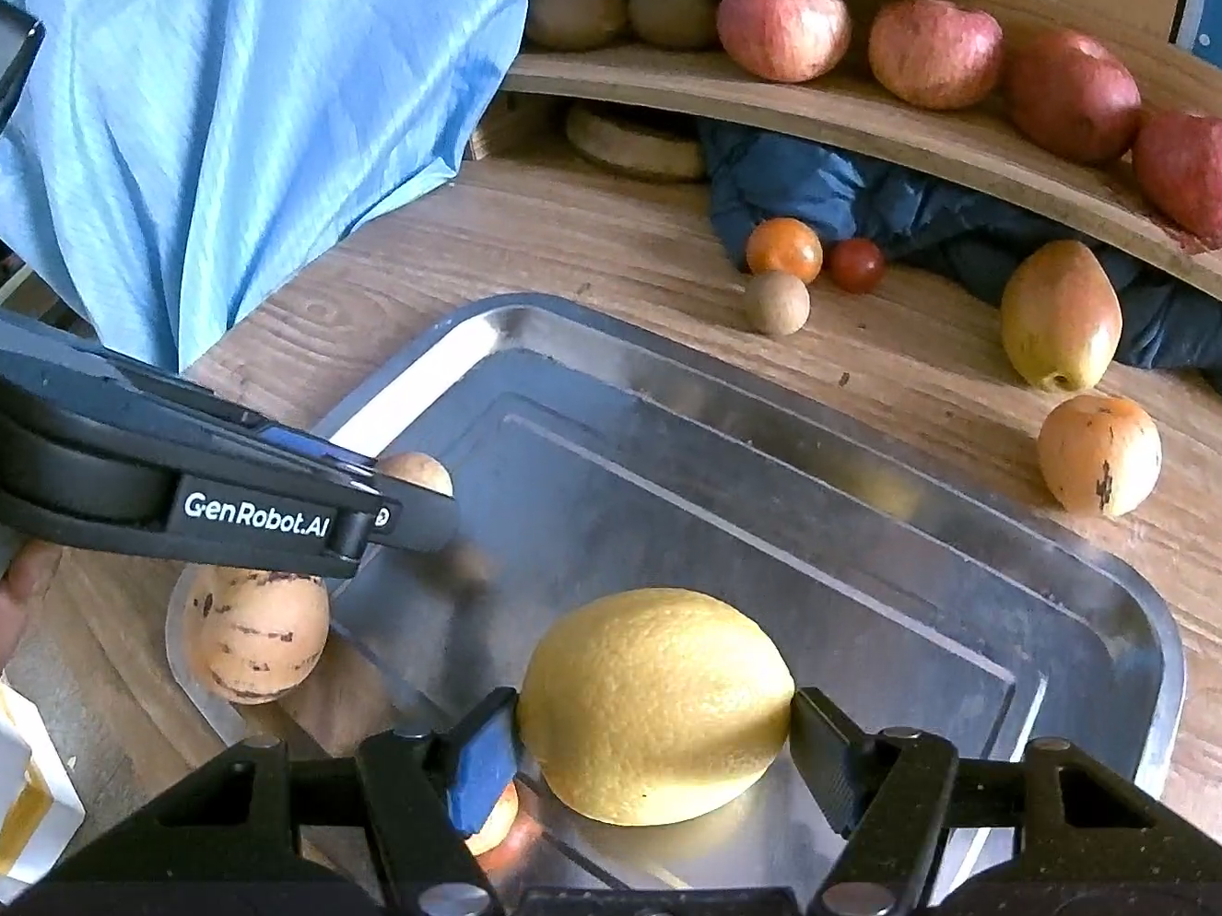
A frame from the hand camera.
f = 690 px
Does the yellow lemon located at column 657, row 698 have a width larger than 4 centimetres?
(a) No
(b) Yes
(b)

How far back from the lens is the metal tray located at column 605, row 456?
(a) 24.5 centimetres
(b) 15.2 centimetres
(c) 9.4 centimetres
(a)

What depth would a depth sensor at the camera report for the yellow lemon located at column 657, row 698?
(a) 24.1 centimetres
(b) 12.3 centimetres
(b)

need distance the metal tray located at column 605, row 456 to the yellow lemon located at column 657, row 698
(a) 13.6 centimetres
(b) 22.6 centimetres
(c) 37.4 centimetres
(a)

